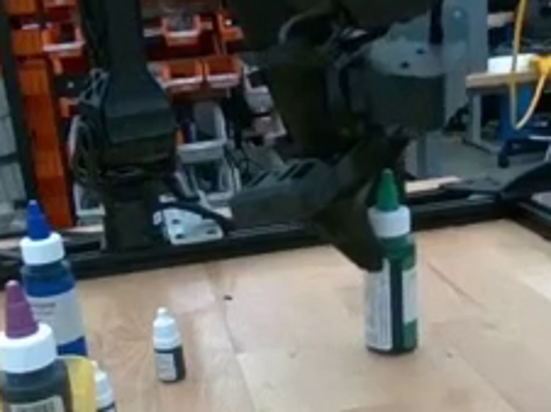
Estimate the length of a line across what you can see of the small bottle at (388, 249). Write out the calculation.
Actual span ≈ 11.8 cm
Edges: (385, 171), (393, 352)
Span in pixels = √((393 - 385)² + (352 - 171)²) = 181 px
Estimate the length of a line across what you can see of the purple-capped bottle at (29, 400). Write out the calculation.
Actual span ≈ 3.2 cm
Edges: (0, 406), (69, 394)
Span in pixels = √((69 - 0)² + (406 - 394)²) = 70 px
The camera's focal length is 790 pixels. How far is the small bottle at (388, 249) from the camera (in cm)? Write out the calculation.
Distance = focal length · actual span / span in pixels = 790 · 11.8 / 181 = 51.5 cm
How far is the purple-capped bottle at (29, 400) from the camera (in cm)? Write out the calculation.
Distance = focal length · actual span / span in pixels = 790 · 3.2 / 70 = 36.1 cm
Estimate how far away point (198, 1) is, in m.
2.222
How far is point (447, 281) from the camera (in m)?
0.632
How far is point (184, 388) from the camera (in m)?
0.511
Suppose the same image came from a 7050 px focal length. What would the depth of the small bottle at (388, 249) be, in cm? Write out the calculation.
Distance = focal length · actual span / span in pixels = 7050 · 11.8 / 181 = 459.6 cm
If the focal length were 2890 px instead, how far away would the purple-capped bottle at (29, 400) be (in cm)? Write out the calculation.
Distance = focal length · actual span / span in pixels = 2890 · 3.2 / 70 = 132.1 cm
